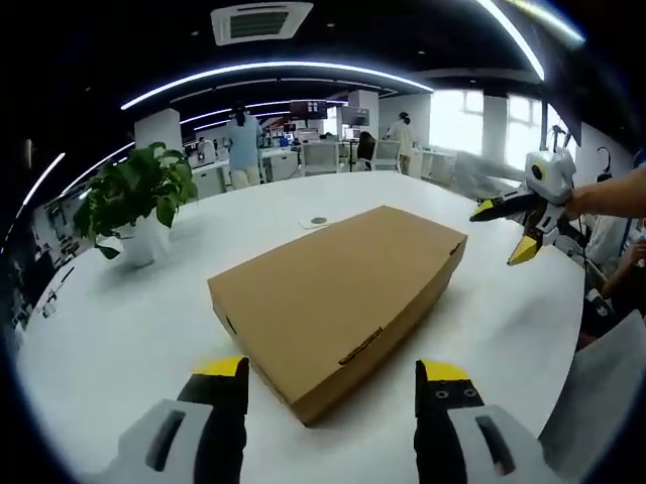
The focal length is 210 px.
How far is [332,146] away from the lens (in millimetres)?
2368

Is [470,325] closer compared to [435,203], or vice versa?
[470,325]

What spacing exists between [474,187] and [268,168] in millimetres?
2832

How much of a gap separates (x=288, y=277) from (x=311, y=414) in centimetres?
12.2

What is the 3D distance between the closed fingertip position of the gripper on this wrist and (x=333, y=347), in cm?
0.9

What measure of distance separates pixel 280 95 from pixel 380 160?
14.660 ft

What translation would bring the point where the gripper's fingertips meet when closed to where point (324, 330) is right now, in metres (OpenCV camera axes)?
(-0.003, -0.003, 0.019)

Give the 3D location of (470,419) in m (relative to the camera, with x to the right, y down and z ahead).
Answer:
(0.048, 0.055, 0.047)

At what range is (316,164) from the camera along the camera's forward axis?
2.430 m

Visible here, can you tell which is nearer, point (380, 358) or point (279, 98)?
point (380, 358)

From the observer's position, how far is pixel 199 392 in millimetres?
62

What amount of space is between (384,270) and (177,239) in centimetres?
58.6

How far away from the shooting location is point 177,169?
14.73 inches

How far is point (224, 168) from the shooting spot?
8.915 feet

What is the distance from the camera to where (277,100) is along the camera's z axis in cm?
466.1

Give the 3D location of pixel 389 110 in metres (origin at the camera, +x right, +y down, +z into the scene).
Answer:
(1.644, -4.457, 4.866)

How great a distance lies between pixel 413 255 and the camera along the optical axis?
8.68 inches

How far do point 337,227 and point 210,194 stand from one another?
118.62 inches

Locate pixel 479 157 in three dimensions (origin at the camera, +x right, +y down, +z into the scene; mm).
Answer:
(3125, -2239, 3298)

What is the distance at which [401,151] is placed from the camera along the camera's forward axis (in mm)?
3031

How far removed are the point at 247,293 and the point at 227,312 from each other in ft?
0.084

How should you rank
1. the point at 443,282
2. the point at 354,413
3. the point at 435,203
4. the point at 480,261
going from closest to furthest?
the point at 354,413 < the point at 443,282 < the point at 480,261 < the point at 435,203

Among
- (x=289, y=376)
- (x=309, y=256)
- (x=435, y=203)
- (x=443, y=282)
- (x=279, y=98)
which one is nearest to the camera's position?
(x=289, y=376)

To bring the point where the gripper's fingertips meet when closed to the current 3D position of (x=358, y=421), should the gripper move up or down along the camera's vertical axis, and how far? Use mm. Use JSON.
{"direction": "down", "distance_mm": 98}

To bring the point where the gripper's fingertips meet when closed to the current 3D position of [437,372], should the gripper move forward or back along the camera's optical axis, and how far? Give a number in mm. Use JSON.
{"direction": "back", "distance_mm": 40}

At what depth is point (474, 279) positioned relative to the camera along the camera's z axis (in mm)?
319

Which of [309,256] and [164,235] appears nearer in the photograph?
[309,256]
